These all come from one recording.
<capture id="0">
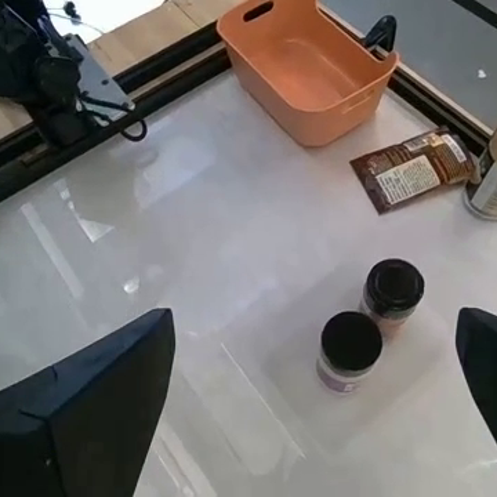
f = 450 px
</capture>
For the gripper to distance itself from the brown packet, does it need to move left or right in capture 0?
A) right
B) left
B
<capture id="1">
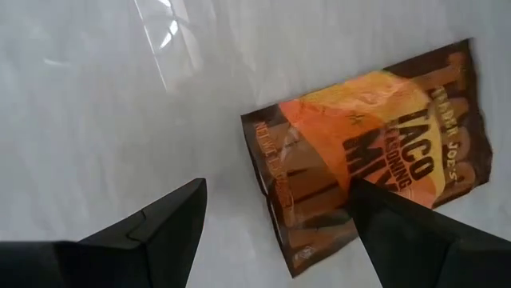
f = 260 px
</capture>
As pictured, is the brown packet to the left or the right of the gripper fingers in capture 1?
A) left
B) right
B
